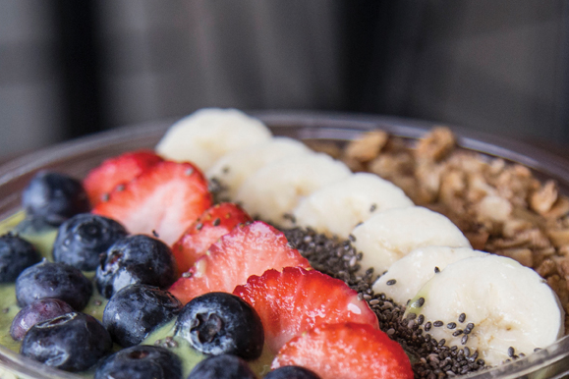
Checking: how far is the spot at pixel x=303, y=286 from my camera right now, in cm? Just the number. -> 23
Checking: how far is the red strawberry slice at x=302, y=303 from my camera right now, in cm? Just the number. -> 23
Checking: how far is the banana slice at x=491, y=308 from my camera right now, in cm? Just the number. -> 24
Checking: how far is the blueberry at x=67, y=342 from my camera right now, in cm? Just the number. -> 22
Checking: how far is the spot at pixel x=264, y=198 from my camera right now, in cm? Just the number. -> 29
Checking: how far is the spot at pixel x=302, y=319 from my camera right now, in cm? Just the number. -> 23
